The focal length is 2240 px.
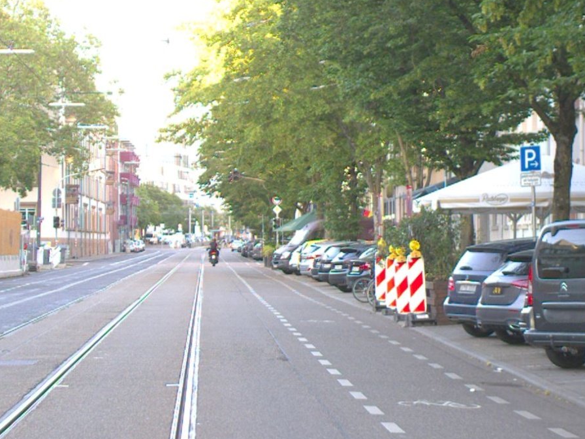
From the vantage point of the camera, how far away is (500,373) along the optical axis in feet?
88.2

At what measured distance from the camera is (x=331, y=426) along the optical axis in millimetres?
18348

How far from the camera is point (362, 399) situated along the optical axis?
21.6 meters

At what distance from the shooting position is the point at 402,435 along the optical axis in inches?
704

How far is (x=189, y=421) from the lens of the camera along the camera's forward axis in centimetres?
1855

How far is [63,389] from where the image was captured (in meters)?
22.6

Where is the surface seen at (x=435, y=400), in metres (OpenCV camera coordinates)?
(1.39, 1.74, 21.80)

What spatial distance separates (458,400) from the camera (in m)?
22.1

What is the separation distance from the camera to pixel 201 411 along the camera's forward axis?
20.1 metres

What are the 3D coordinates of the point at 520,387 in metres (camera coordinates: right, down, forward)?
(2.50, 1.83, 24.69)

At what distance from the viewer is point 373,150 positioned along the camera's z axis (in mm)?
79248
